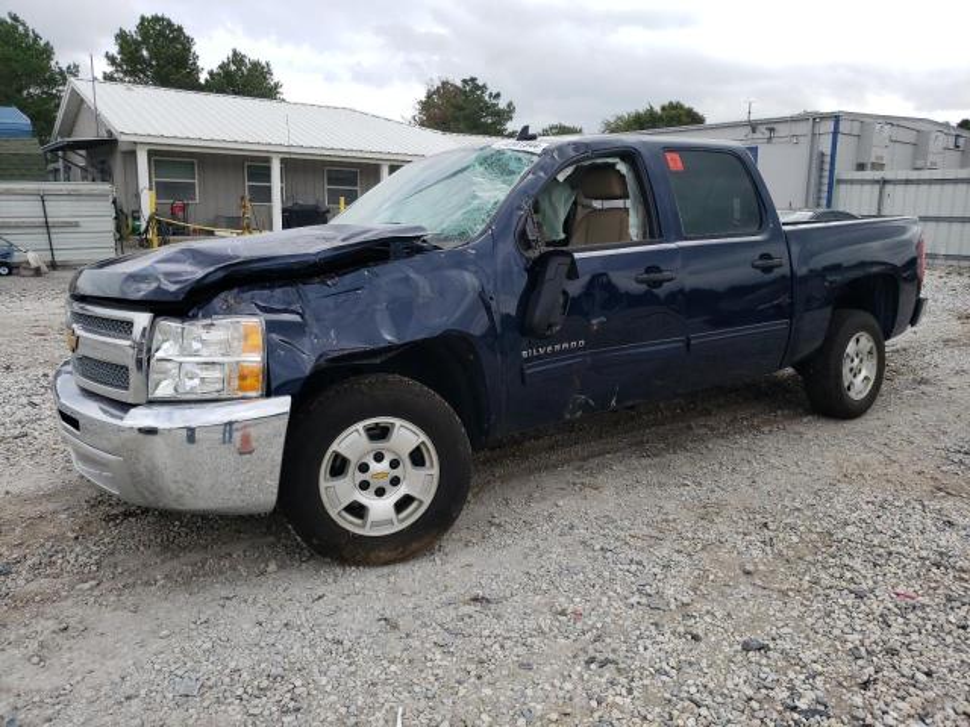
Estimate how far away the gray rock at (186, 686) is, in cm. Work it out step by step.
Edges: (171, 685), (201, 685)
Physical span ≈ 10.1 cm
Span in pixels = 201 - 171 = 30 px
Focal length ≈ 800 px
Depth = focal length * physical span / span in pixels = 800 * 10.1 / 30 = 269.3 cm
